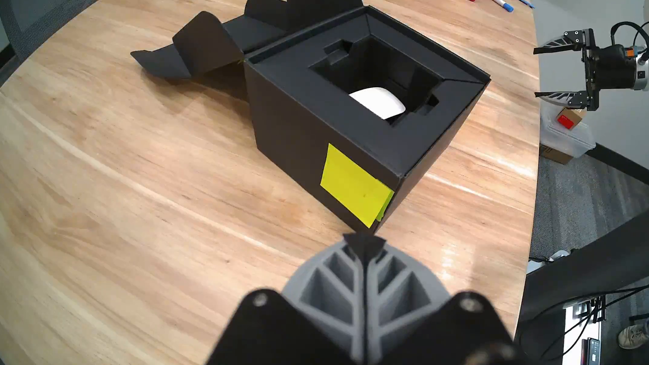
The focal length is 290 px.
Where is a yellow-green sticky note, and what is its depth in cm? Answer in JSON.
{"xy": [364, 194], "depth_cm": 31.1}
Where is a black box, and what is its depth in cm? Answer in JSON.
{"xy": [302, 77], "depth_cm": 31.8}
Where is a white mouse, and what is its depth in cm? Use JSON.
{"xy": [375, 98], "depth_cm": 39.7}
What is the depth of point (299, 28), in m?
0.538
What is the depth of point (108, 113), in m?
0.406
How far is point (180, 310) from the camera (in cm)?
28.6
